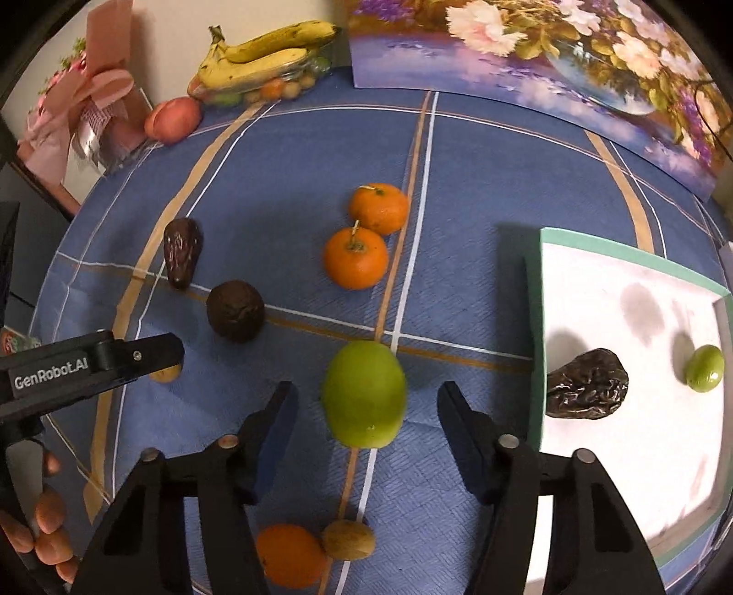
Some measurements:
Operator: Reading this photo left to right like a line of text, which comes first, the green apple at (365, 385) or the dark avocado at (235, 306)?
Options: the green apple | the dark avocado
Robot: the dark avocado
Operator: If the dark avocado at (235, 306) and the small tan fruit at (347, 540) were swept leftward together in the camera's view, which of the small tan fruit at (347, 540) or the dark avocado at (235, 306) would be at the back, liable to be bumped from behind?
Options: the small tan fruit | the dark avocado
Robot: the small tan fruit
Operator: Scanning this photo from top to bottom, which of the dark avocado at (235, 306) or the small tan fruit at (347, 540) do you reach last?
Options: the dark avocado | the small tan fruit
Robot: the small tan fruit
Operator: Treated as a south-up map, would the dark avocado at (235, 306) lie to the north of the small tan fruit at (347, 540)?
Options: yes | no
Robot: no
